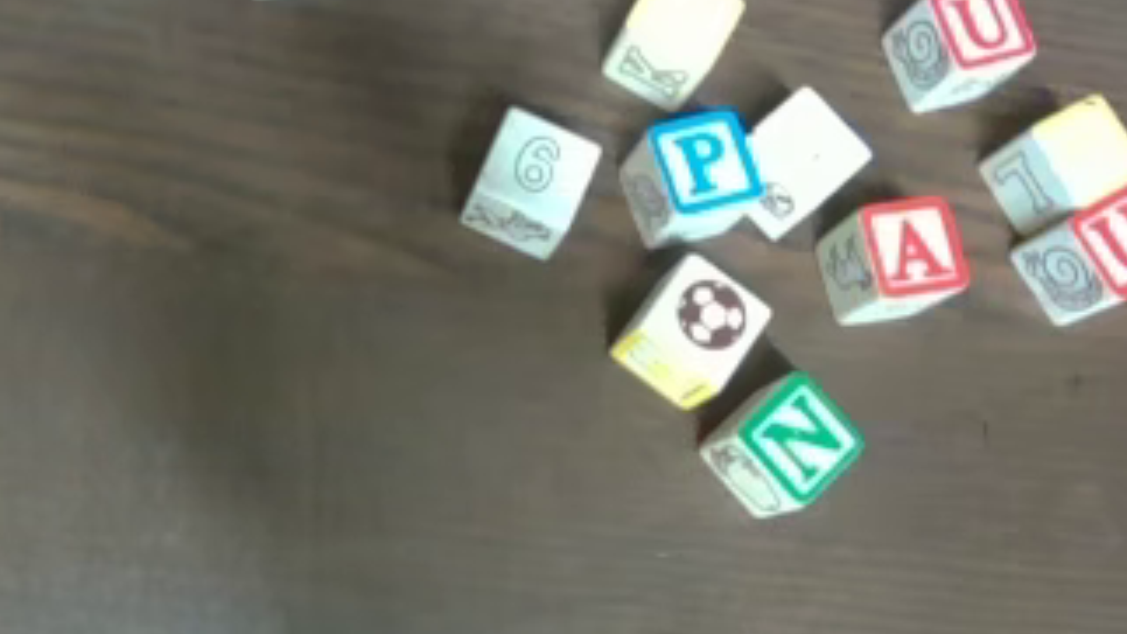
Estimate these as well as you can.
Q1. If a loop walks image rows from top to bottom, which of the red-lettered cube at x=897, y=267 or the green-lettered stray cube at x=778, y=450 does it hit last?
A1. the green-lettered stray cube

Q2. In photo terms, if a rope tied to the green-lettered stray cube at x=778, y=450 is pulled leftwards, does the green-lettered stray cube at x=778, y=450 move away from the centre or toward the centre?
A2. toward the centre

